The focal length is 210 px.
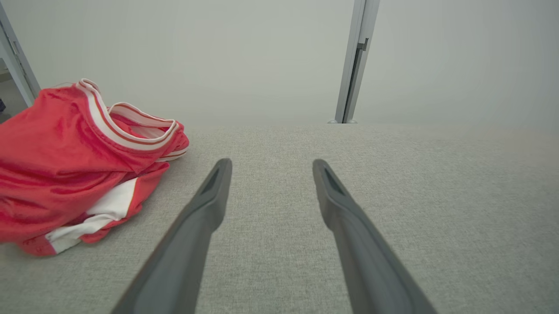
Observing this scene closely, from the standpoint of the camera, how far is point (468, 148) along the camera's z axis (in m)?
0.35

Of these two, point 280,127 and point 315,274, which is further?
point 280,127

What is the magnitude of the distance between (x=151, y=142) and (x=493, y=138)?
55.4cm

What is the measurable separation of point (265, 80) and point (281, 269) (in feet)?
1.93

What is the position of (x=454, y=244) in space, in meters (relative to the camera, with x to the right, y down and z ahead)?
(0.170, 0.091, 0.201)

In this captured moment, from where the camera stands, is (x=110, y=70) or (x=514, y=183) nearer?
(x=514, y=183)

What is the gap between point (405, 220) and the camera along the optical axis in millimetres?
223

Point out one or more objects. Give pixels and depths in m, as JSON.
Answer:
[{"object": "garment", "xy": [65, 175], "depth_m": 0.182}]

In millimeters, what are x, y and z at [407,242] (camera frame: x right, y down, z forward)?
(124, 89, 203)

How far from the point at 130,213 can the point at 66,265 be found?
6.8cm

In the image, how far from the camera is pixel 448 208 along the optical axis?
23.7 centimetres

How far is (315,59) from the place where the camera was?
64.6 cm

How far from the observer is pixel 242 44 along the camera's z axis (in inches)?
24.31

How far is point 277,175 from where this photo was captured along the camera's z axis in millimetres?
284

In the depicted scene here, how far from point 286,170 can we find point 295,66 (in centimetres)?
46.1

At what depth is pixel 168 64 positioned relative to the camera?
0.64 m

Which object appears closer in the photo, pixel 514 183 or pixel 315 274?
pixel 315 274

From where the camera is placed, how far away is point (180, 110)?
719mm
